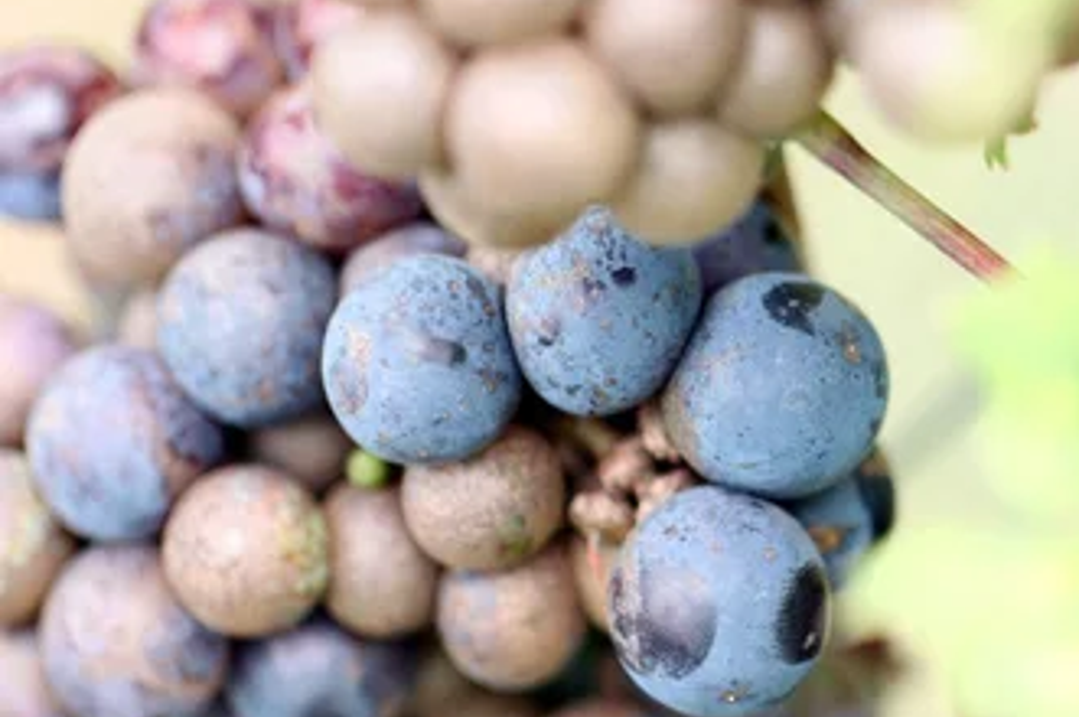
Q1. is the blue grape seen at column 718, row 604 over 0.04m wide
(A) No
(B) Yes
A1. A

Q2. For my lab report, what is the width of the unripe grape seen at column 539, row 138?
A2. 0.013m.

Q3. Say the depth of the unripe grape seen at column 539, row 138.
(A) 0.122m
(B) 0.200m
A3. B

